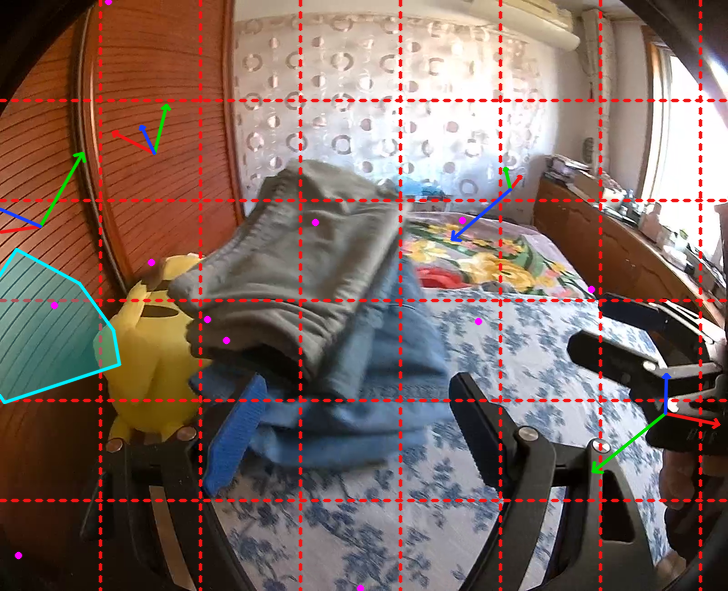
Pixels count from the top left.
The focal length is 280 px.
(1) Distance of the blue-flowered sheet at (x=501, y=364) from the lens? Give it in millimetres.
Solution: ~297 mm
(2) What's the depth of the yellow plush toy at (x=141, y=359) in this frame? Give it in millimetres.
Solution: ~356 mm
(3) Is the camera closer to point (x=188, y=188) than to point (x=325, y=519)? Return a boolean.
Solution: false
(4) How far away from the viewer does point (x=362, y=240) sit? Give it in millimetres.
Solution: ~219 mm
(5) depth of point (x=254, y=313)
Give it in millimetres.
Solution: ~147 mm
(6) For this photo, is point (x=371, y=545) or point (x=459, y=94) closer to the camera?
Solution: point (x=371, y=545)
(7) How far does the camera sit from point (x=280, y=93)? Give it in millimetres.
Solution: ~1503 mm
